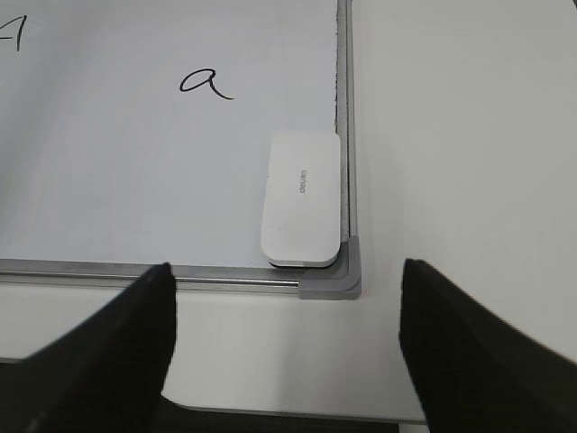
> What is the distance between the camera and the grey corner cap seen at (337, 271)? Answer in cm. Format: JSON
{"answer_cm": 33.1}
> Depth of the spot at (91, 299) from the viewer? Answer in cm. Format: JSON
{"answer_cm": 34.8}
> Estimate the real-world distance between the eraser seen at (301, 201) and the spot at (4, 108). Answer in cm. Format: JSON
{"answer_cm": 35.0}
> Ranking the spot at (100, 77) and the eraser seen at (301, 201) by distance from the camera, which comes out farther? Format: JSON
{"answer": "spot at (100, 77)"}
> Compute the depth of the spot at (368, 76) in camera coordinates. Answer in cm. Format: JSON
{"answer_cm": 46.9}
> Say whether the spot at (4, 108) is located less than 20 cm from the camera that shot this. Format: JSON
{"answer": false}
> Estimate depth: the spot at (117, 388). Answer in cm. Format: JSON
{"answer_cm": 8.2}
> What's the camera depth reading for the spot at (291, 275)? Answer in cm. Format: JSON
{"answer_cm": 33.4}
